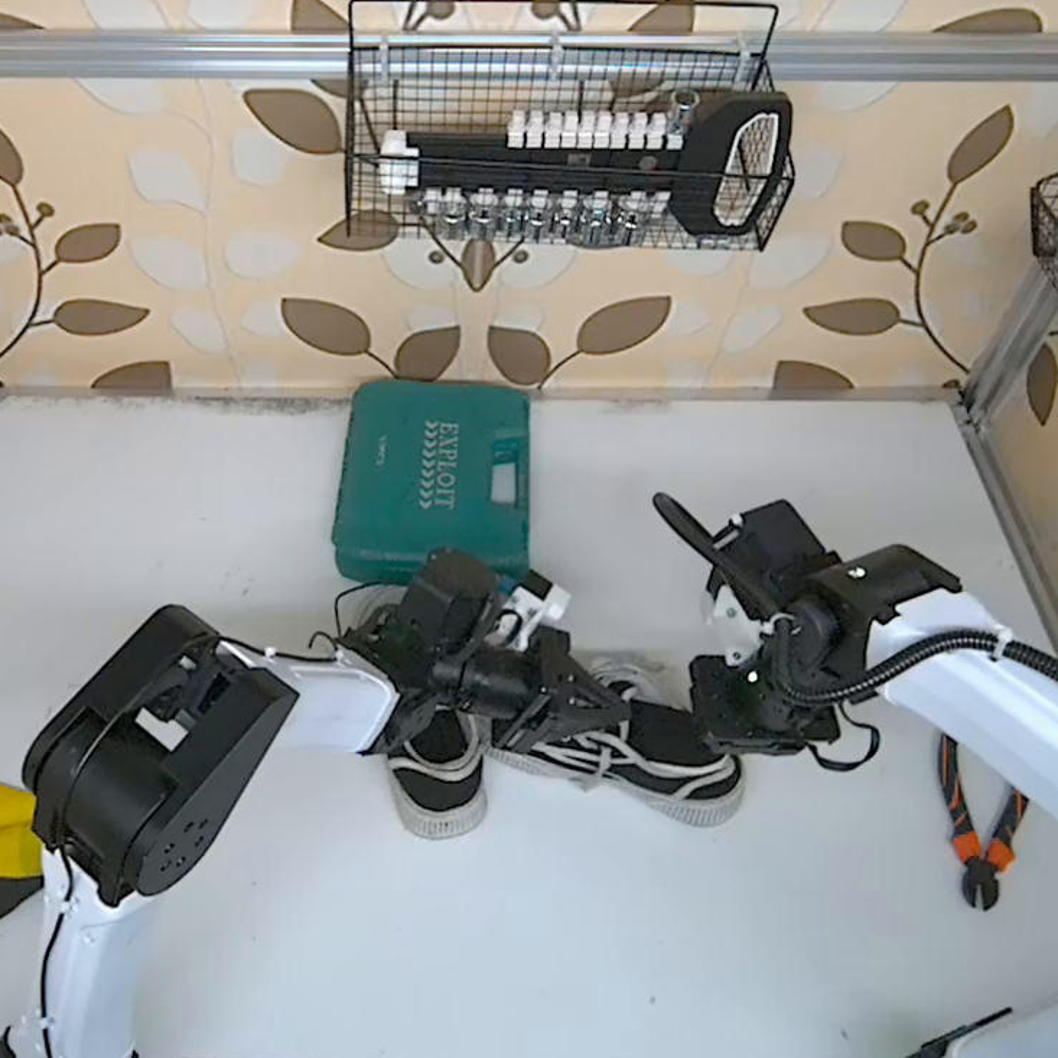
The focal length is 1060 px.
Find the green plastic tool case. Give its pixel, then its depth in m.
(432, 469), 1.092 m
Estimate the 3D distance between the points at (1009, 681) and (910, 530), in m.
0.619
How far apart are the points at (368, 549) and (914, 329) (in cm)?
67.4
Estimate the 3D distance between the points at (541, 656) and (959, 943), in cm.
42.8
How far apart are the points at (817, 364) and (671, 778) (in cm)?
59.7
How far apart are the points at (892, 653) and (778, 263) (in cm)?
65.4
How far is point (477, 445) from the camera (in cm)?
111.6
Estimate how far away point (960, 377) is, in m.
1.258
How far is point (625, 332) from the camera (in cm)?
120.0
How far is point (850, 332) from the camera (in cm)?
119.8
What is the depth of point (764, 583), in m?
0.706
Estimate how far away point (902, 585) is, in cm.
61.5
